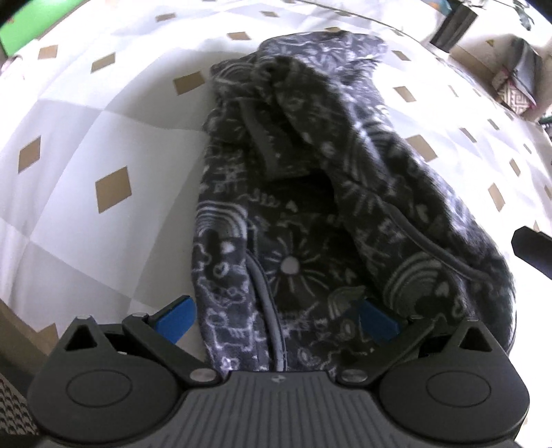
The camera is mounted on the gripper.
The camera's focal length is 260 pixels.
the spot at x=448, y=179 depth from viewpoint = 287 millimeters
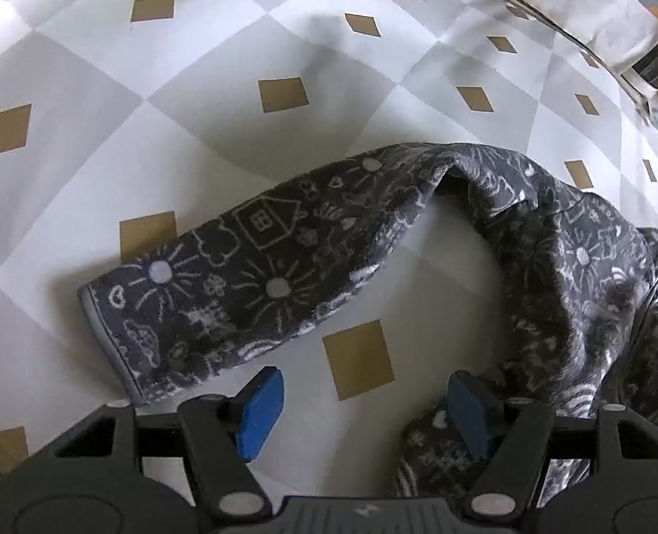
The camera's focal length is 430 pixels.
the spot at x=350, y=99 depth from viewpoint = 402 millimeters
